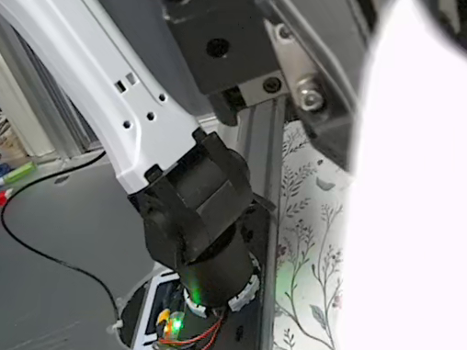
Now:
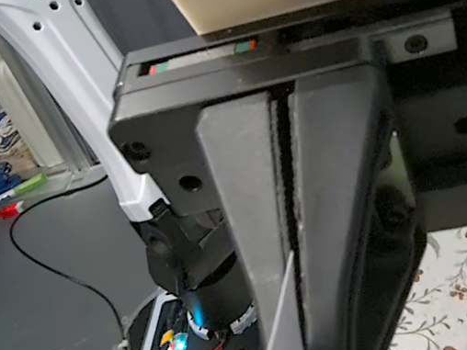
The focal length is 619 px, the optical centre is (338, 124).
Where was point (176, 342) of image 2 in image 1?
[172, 320]
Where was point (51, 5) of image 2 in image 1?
out of view
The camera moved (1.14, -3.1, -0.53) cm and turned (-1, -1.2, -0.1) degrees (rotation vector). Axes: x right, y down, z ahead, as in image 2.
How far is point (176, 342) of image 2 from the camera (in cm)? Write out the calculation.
Match in image 1: (172, 320)
Lens distortion: small, but non-square pixels can throw off triangulation
Estimated depth ≈ 54.4 cm
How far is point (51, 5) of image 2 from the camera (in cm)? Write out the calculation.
Match in image 1: out of view, so can't triangulate
Estimated depth ≈ 42.8 cm
